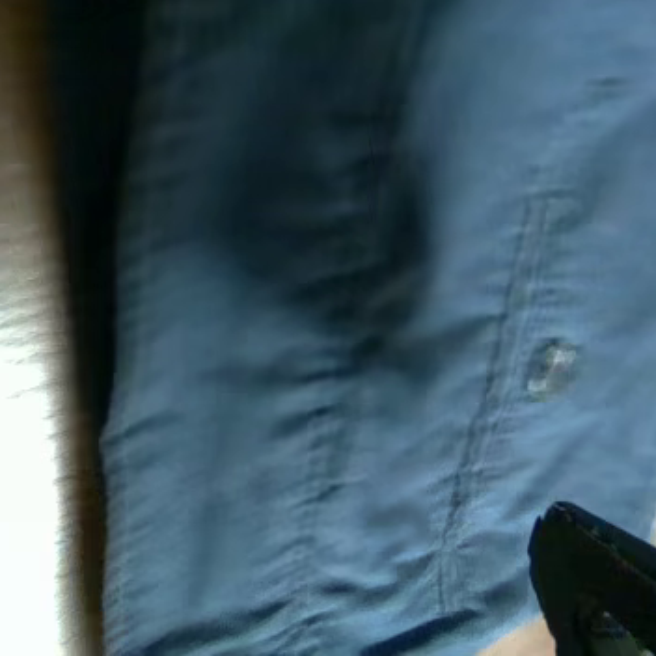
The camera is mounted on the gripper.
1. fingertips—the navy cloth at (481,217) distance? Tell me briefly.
The navy cloth at (481,217) is located 4 inches from the end effector's fingertips.
